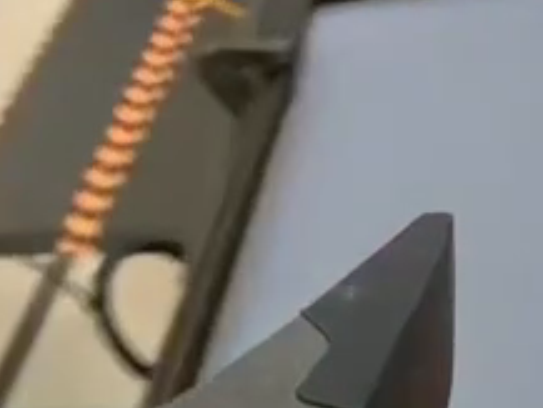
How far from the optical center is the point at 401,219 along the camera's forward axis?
1.616 feet

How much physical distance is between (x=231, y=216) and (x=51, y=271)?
147.5cm

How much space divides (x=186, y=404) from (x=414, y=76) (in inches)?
19.96

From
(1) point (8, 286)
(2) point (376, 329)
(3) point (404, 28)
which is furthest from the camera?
(1) point (8, 286)

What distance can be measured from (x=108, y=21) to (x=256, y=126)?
77.31 inches

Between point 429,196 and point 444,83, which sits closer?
point 429,196

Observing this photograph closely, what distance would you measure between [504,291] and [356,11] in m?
0.278

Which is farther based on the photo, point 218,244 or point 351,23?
point 351,23

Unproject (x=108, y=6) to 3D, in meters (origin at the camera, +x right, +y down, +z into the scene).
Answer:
(-0.455, -0.576, 2.485)

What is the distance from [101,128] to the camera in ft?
7.105

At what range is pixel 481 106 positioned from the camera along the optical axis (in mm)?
506

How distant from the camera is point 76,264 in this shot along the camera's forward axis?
1.927 metres

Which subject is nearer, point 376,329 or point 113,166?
point 376,329

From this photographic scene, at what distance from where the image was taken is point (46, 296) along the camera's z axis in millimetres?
1910

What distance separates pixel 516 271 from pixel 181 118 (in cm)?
164.6

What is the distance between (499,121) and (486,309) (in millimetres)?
127

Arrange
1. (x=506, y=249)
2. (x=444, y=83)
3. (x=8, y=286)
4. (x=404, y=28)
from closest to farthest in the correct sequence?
(x=506, y=249) → (x=444, y=83) → (x=404, y=28) → (x=8, y=286)

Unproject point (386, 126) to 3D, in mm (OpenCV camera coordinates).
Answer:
(76, -51, 538)

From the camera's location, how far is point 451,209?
18.77 inches

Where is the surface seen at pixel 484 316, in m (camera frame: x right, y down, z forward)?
(0.113, 0.061, 0.430)

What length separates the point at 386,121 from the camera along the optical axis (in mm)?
541

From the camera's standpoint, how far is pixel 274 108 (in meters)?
0.586

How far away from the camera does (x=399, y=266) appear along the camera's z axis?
8.8 cm
